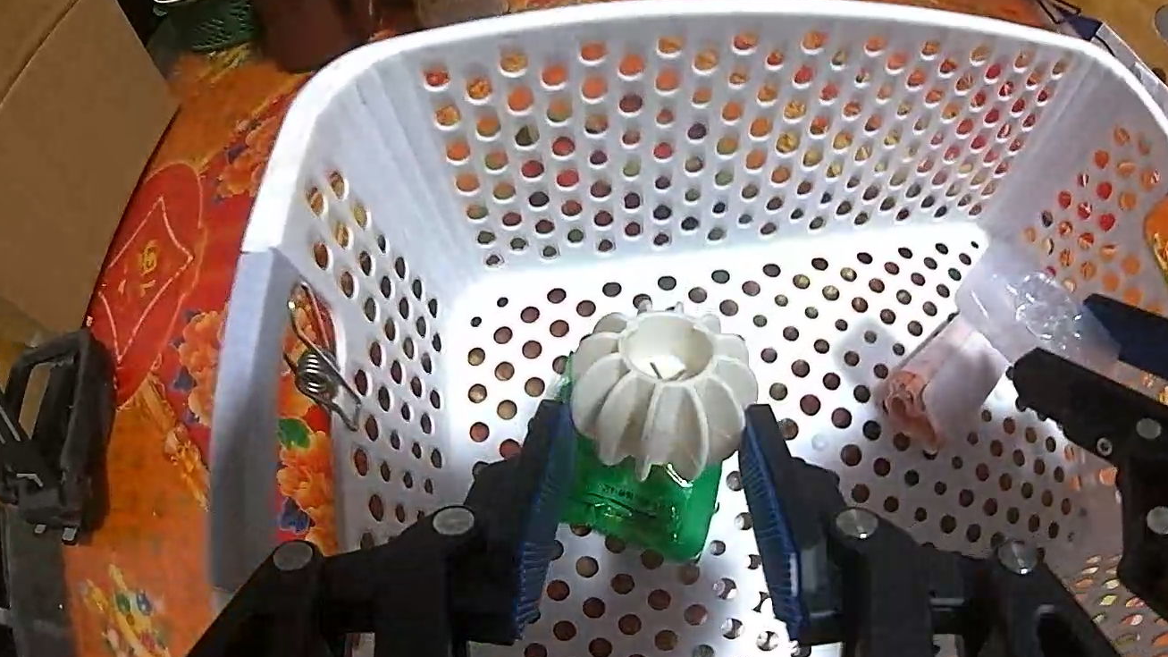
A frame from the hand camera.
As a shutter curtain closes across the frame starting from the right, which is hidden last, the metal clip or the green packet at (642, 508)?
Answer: the metal clip
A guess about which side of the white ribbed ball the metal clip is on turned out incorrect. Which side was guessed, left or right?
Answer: right
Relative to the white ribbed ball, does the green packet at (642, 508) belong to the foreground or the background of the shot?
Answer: the background
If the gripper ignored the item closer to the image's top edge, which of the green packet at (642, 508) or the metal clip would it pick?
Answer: the green packet
